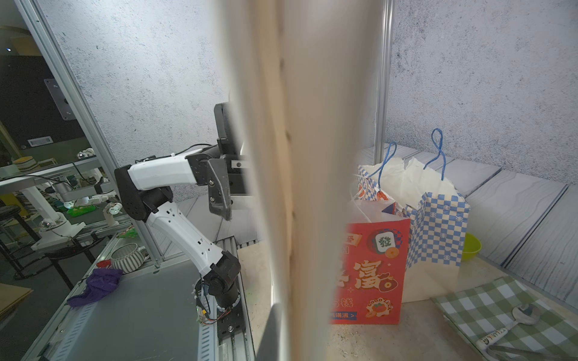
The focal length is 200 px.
1. How far is the red bag at (372, 268) from me, looking through this camera?
[1] 0.90 m [2] 0.43 m
[2]
2. Is distance camera to point (428, 23) smaller than 0.3 m?
[1] Yes [2] No
[2]
3. Now determine: point (109, 170) or the spoon at (516, 316), which is farther from the camera?
[1] point (109, 170) [2] the spoon at (516, 316)
[1]
4. Where along the depth axis is point (233, 315), counting from the camera?
[1] 0.54 m [2] 0.08 m [3] 0.29 m [4] 0.15 m
[1]
5. Estimate depth: point (109, 97).
[1] 0.14 m [2] 0.22 m [3] 0.35 m [4] 0.55 m
[4]
6. Can you tell how far point (519, 167) is from the camera?
[1] 0.35 m [2] 0.17 m [3] 0.51 m [4] 0.25 m
[3]
